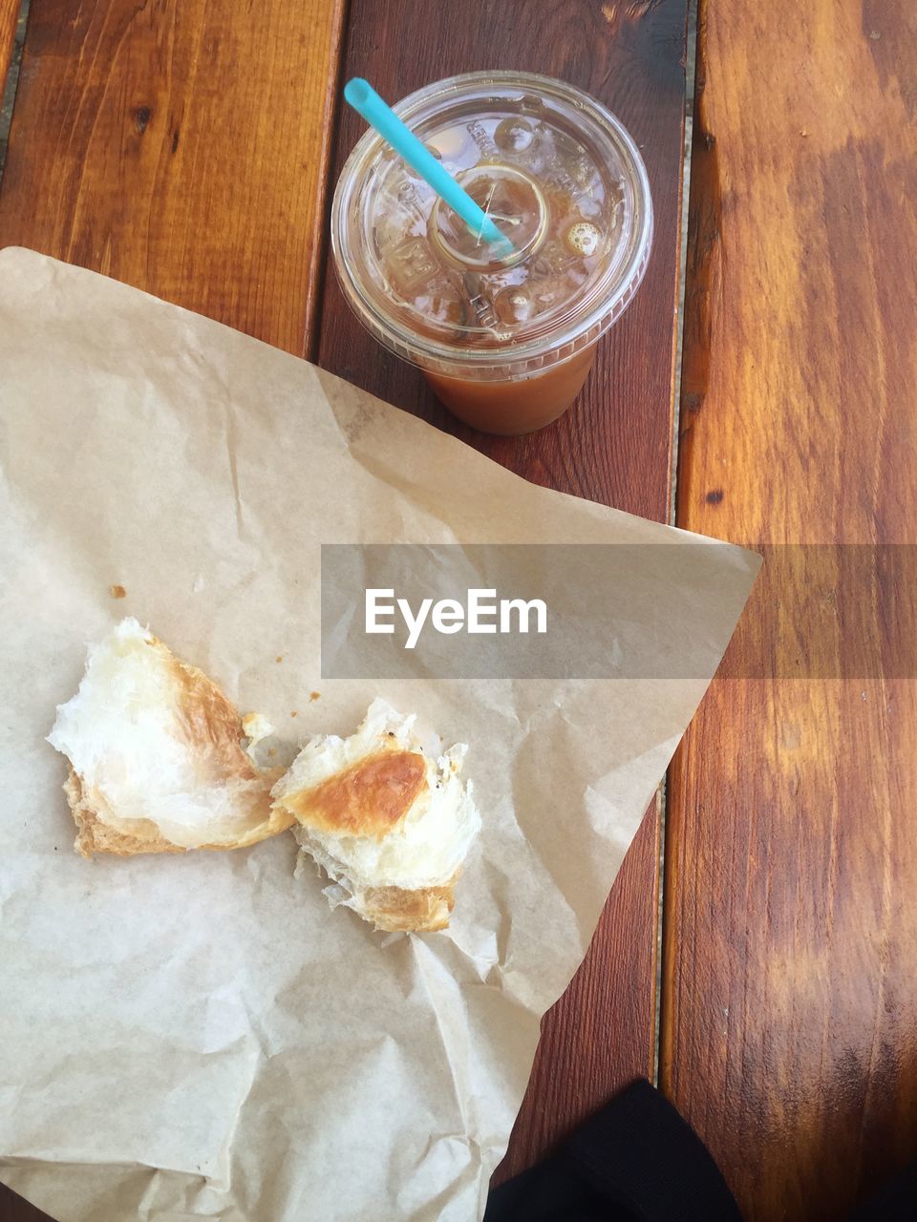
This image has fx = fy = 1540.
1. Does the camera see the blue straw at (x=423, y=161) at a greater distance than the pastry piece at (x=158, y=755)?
no
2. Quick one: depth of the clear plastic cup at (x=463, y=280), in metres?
The clear plastic cup at (x=463, y=280) appears at a camera distance of 0.503 meters.
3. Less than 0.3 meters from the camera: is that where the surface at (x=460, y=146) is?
no
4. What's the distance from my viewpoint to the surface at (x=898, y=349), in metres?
The range from the camera to the surface at (x=898, y=349) is 0.572 meters.
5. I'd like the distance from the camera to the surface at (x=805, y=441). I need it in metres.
The camera depth at the surface at (x=805, y=441) is 0.571 meters.
